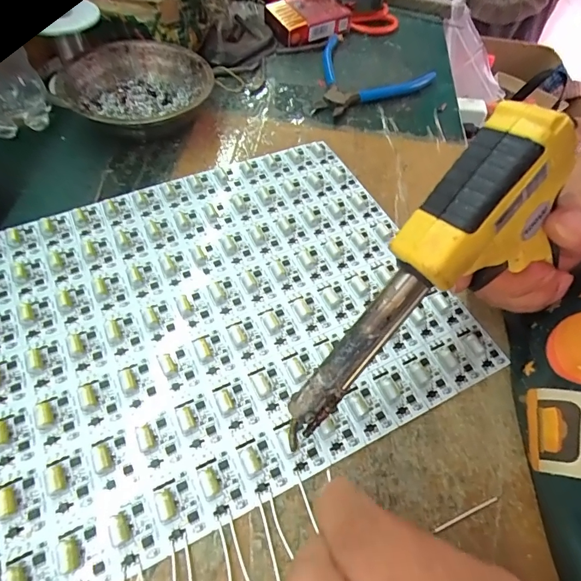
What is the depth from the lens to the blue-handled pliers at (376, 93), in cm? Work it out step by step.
Opposite edges: (323, 76), (436, 76)
Real size across the view ~ 13.0 cm
Size in the image = 436 - 323 = 113 px
Focal length ~ 390 px
Depth = focal length * real size / size in the image = 390 * 13.0 / 113 = 44.9 cm
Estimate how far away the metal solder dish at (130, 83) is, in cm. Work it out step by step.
Opposite edges: (47, 85), (214, 85)
Real size across the view ~ 15.7 cm
Size in the image = 214 - 47 = 167 px
Depth = focal length * real size / size in the image = 390 * 15.7 / 167 = 36.7 cm
